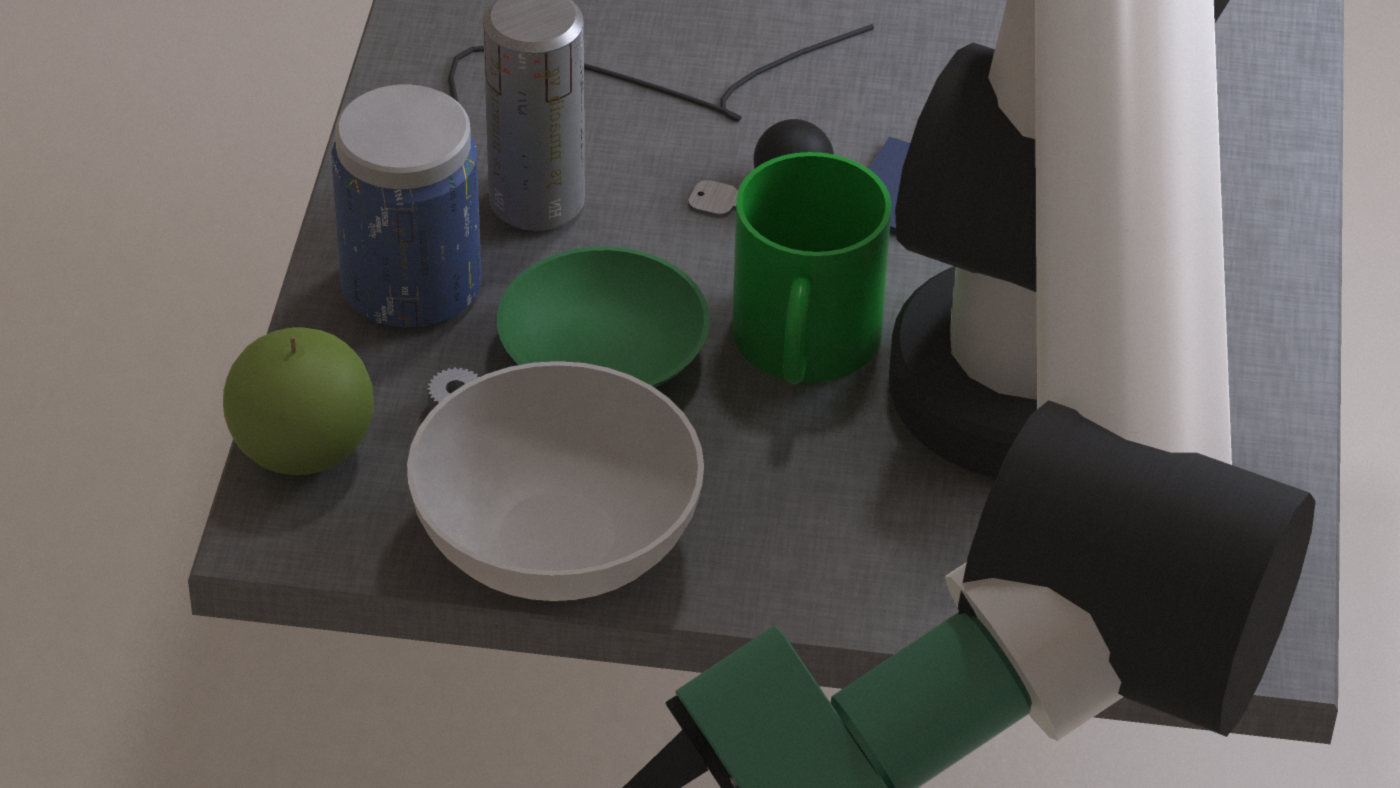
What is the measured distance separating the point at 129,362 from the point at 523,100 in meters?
0.94

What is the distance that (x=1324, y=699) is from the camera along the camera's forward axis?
1721 mm

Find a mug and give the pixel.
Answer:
(805, 291)

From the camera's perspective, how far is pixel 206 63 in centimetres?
300.1

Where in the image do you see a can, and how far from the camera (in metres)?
[535, 111], 1.884 metres

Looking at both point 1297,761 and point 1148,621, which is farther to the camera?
point 1297,761

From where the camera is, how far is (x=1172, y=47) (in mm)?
1605

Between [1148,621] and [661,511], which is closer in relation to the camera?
[1148,621]

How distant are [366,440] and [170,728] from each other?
71.4 centimetres

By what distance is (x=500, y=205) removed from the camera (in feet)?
6.37

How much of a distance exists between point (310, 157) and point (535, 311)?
1.07m

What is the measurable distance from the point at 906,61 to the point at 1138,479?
2.094ft

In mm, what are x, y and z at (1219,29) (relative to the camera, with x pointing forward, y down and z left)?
(2085, -215, -306)

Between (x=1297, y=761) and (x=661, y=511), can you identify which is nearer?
(x=661, y=511)

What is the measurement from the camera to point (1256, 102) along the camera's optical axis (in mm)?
2039

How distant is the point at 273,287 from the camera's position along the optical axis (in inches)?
110.51

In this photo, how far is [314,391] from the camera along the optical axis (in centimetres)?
176.9

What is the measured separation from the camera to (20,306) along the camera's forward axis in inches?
109.71

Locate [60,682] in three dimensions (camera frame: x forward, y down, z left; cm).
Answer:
(251.4, 20.5, 45.4)
